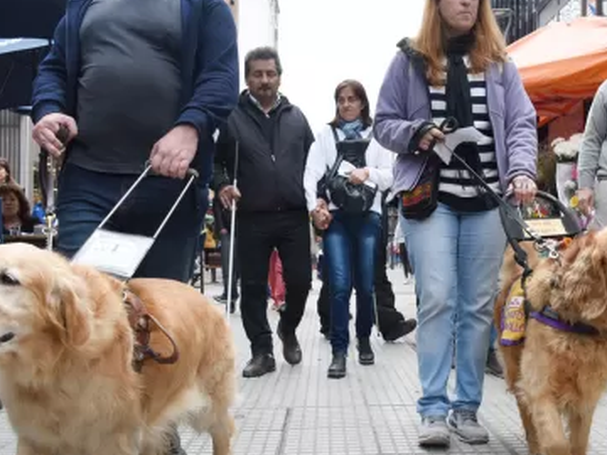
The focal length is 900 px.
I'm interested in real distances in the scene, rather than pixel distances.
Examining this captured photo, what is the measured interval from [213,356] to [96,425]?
84cm

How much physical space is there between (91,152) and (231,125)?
9.69ft

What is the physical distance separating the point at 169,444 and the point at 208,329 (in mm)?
432

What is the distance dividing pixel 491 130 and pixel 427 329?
1.03 m

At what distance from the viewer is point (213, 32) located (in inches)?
147

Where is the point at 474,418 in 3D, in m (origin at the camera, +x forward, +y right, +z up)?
(4.33, 0.83, -0.93)

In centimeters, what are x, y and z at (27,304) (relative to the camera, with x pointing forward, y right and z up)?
(250, -75, -21)

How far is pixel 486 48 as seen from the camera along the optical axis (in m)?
4.42

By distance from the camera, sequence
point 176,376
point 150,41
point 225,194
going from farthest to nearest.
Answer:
point 225,194
point 150,41
point 176,376

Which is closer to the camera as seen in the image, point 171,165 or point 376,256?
point 171,165

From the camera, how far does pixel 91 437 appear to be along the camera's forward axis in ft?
8.70

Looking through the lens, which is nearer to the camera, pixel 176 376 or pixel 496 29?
pixel 176 376

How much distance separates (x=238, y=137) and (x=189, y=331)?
11.4 ft

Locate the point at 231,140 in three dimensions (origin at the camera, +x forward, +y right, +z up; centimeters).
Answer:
(646, -51, 62)

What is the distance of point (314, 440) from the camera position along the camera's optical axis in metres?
4.37

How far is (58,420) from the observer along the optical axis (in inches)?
102

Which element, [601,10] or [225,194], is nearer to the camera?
[225,194]

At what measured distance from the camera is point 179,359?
3041 mm

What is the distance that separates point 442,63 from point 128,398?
250cm

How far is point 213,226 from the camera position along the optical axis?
17.8m

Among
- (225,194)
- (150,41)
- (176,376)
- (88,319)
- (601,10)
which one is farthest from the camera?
(601,10)

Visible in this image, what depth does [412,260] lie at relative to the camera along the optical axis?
4.48m

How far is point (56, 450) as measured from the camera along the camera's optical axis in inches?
105
